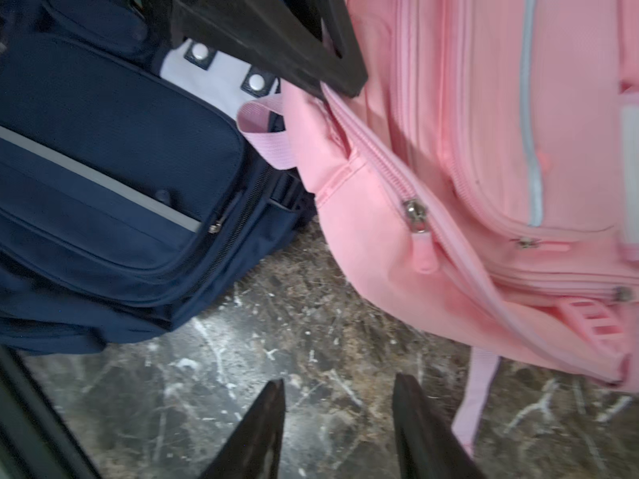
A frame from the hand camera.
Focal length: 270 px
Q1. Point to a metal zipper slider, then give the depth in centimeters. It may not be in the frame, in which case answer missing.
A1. (415, 209), 12.4 cm

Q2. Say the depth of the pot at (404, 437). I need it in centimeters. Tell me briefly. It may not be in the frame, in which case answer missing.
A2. missing

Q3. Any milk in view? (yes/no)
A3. no

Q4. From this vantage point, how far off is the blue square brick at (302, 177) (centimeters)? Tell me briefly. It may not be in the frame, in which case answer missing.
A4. missing

